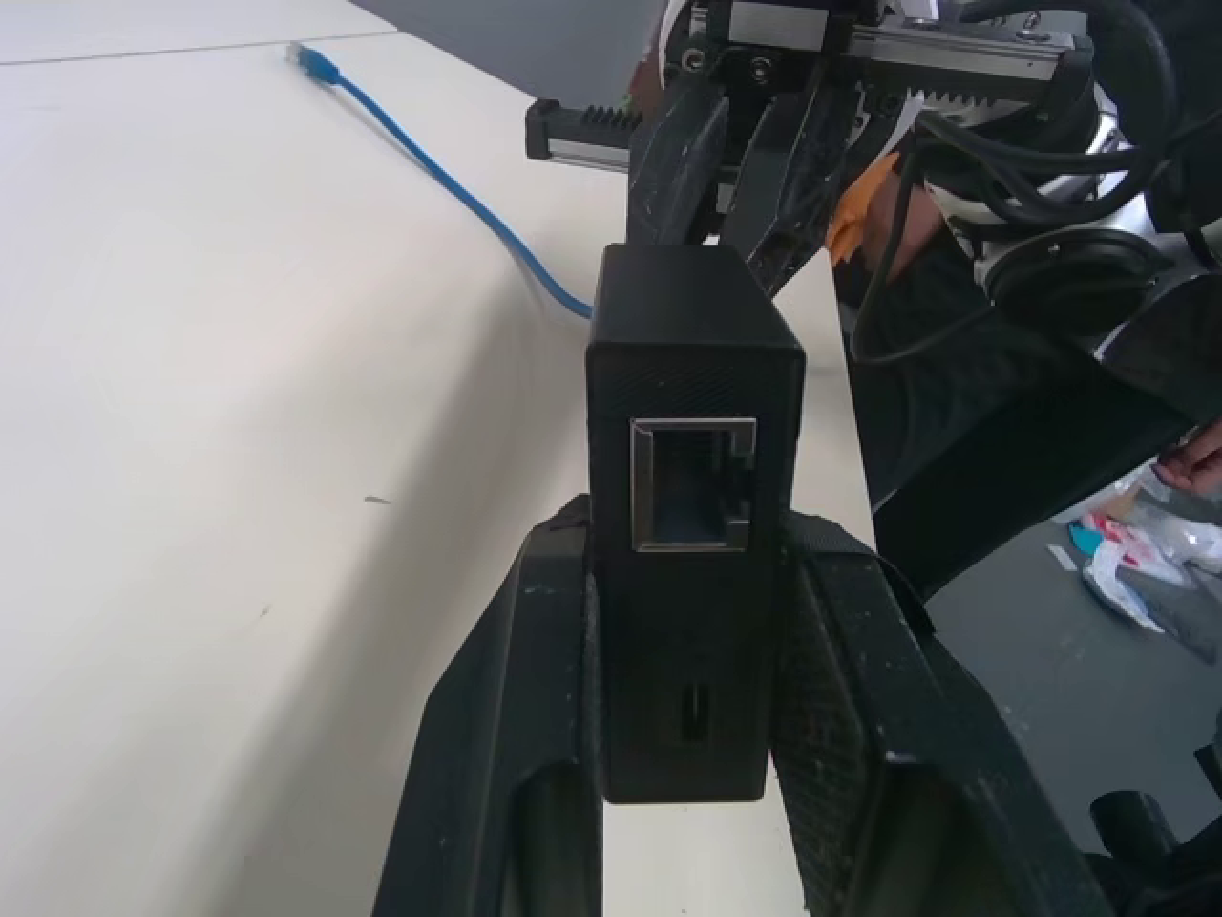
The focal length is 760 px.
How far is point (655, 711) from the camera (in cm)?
8.4
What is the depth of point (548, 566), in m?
0.08
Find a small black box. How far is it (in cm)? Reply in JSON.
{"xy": [692, 476], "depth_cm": 7.7}
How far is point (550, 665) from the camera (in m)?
0.07
